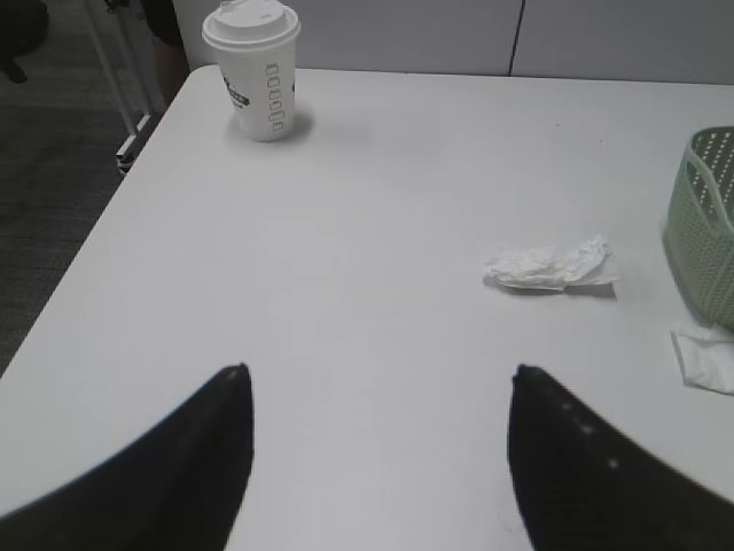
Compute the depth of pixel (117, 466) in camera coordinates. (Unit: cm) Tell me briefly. Maybe 8.0 cm.
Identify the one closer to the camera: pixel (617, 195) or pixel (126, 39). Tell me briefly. The nearer one is pixel (617, 195).
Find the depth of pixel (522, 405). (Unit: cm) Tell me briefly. It's 10.9 cm away.
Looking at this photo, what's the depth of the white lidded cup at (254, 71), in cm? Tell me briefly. That's 52.3 cm.
